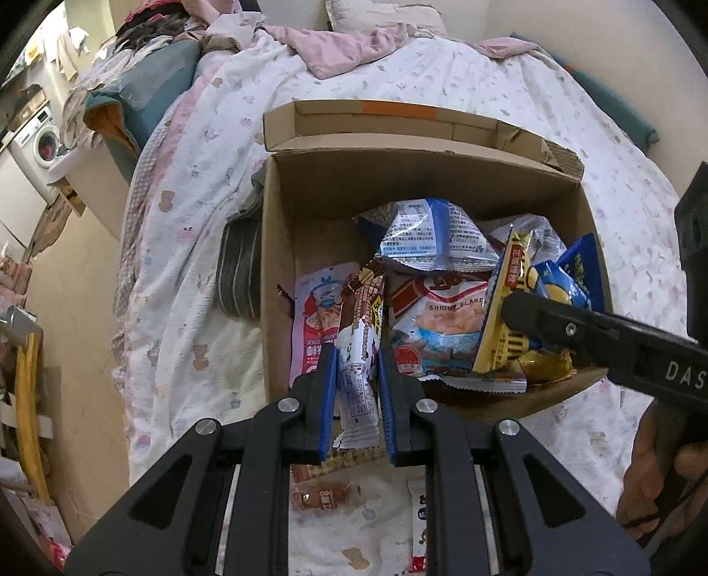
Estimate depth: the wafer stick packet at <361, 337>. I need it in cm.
Approximately 11.4 centimeters.

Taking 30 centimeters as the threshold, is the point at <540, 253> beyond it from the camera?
no

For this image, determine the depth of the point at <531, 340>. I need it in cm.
It's about 11.0 centimeters away.

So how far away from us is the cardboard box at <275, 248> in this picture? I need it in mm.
Estimated at 162 millimeters.

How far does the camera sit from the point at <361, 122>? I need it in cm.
It's about 30.4 centimeters away.

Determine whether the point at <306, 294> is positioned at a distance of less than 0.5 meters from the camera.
yes

